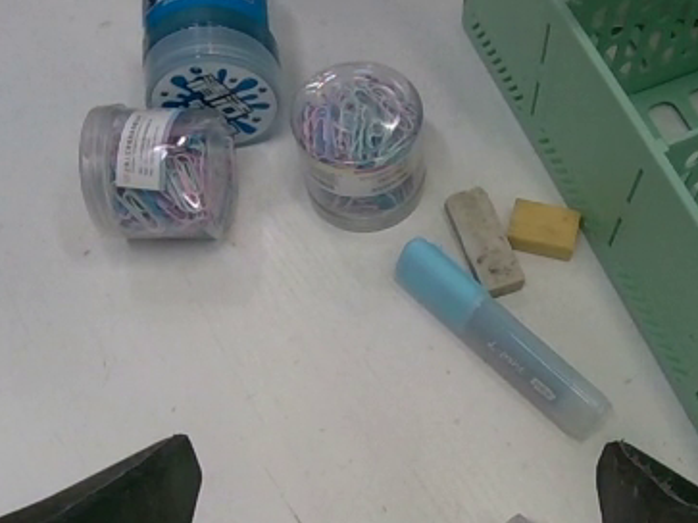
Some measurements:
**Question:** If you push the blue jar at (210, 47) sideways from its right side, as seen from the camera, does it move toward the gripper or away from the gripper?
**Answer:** Away from the gripper

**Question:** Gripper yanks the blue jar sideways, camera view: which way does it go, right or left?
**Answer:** Right

